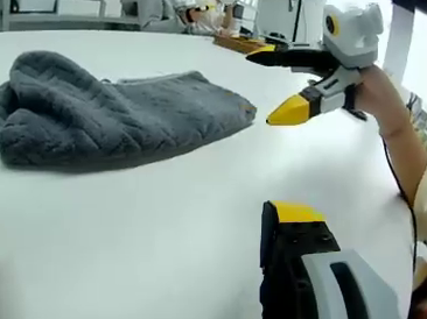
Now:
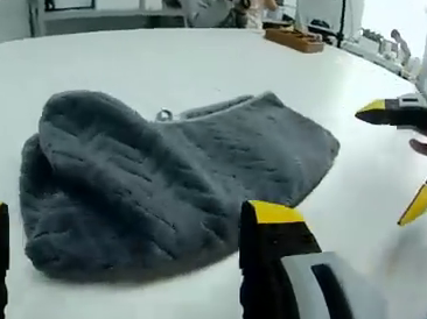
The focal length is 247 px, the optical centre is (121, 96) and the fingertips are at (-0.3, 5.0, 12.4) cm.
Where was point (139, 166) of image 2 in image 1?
[80, 95]
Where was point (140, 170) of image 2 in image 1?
[80, 96]
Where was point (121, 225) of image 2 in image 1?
[63, 123]
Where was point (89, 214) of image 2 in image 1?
[41, 119]
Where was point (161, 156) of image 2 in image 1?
[96, 91]
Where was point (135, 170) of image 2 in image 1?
[77, 96]
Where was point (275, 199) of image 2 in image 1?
[187, 130]
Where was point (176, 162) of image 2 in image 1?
[106, 95]
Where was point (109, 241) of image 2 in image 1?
[54, 131]
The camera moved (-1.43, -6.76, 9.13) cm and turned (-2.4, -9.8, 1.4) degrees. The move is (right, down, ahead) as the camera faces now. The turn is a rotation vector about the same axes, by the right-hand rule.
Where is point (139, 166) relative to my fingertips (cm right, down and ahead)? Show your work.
In image 1: (80, 95)
Lens distortion: small
Without the rotation = (80, 95) rotated by (2.4, 9.8, -1.4) degrees = (122, 85)
Shift in y = 85 − 166 = -81 px
Pixels from centre = 85 − 96 = -11 px
Depth = (focal length × move down − pixels from centre × move ahead) / shift = (247 × (-6.76) − (-11) × 9.13) / (-81) = (-1669.72 − (-100.43)) / (-81) = -1569.29 / (-81) = 19.4 cm
Right of the camera = (x − centre x) × depth / focal length = (139 − 121) × 19.4 / 247 = 1.4 cm
Down from the camera = (y − centre y) × depth / focal length = (166 − 96) × 19.4 / 247 = 5.5 cm
Offset = (right, down, depth) − fingertips = (1.4, 5.5, 19.4) − (-0.3, 5.0, 12.4) = (1.7, 0.5, 7.0) cm
Between the fingers? no
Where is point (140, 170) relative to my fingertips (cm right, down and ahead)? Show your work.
In image 1: (80, 96)
Lens distortion: small
Without the rotation = (80, 96) rotated by (2.4, 9.8, -1.4) degrees = (122, 86)
Shift in y = 86 − 170 = -84 px
Pixels from centre = 86 − 96 = -10 px
Depth = (focal length × move down − pixels from centre × move ahead) / shift = (247 × (-6.76) − (-10) × 9.13) / (-84) = (-1669.72 − (-91.3)) / (-84) = -1578.42 / (-84) = 18.8 cm
Right of the camera ≈ 1.5 cm
Down from the camera ≈ 5.8 cm
Offset = (right, down, depth) − fingertips = (1.5, 5.8, 18.8) − (-0.3, 5.0, 12.4) = (1.8, 0.8, 6.4) cm
Between the fingers? no
